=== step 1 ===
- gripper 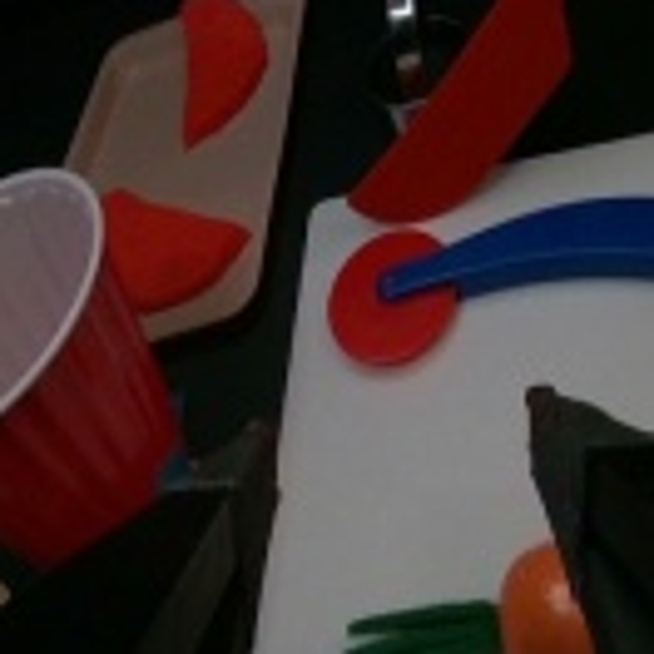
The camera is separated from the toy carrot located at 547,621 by 21 centimetres.
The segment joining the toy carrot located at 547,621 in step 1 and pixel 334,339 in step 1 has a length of 15 centimetres.
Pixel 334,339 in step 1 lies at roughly 34 centimetres from the camera.
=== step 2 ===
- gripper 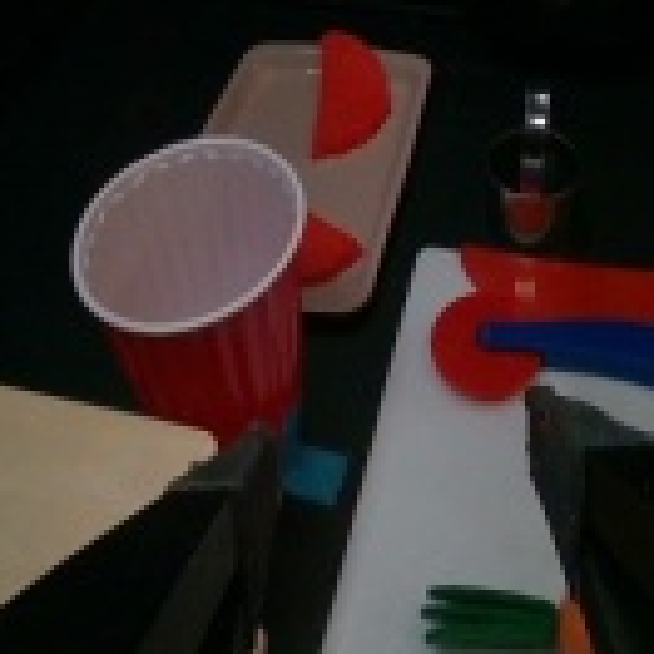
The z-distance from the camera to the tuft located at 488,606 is 31 centimetres.
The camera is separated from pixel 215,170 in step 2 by 36 centimetres.
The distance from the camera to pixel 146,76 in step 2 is 59 centimetres.
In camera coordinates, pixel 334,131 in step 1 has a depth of 42 centimetres.
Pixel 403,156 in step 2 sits 49 centimetres from the camera.
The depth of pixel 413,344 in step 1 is 32 centimetres.
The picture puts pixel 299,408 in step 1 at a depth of 33 centimetres.
